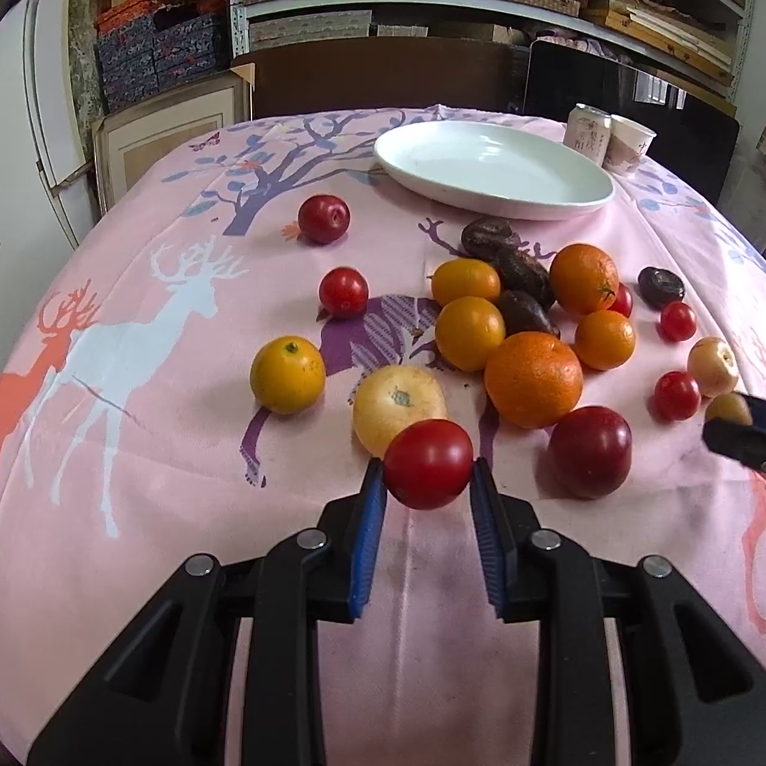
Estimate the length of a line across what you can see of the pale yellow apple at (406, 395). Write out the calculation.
Real size ≈ 4.1 cm
Edges: (353, 429), (435, 378)
Size in the image = √((435 − 353)² + (429 − 378)²) = 97 px
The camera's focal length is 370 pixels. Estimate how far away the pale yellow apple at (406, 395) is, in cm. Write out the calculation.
Distance from the camera = focal length × real size / size in the image = 370 × 4.1 / 97 = 15.6 cm
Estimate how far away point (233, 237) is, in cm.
26.5
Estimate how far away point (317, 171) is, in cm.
34.5
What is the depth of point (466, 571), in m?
0.134
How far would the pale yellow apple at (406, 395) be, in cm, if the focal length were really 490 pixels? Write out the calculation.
Distance from the camera = focal length × real size / size in the image = 490 × 4.1 / 97 = 20.7 cm
